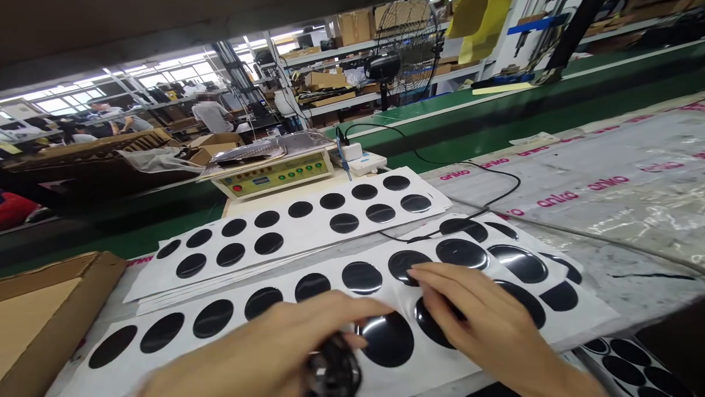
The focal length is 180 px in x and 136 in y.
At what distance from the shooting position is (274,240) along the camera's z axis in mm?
296

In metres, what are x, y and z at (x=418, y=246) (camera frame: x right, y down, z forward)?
(0.092, 0.088, 0.271)

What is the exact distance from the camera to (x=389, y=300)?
0.214 meters

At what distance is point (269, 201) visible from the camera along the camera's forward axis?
38.4 centimetres

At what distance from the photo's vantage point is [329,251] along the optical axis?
0.294 meters

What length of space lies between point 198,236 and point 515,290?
48.5cm

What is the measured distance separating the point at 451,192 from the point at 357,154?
0.752 feet

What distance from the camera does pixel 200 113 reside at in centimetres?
234.9

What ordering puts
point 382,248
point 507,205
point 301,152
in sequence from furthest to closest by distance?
point 301,152, point 507,205, point 382,248

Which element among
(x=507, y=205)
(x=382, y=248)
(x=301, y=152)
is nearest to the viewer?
(x=382, y=248)

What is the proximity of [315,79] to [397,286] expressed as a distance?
2095 mm

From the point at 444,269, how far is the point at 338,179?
11.71 inches

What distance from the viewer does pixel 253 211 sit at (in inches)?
14.18

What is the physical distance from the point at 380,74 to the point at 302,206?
4.074 ft

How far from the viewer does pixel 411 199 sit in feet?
1.124

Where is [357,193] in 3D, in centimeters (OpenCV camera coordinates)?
(0.9, -1.3, 35.9)

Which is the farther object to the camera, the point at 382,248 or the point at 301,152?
the point at 301,152

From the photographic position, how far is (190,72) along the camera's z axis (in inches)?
194.48

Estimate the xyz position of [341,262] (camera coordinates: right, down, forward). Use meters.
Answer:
(-0.016, 0.115, 0.250)

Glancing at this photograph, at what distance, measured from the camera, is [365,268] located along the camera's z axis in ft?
0.798

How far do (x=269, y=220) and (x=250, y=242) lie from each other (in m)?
0.059
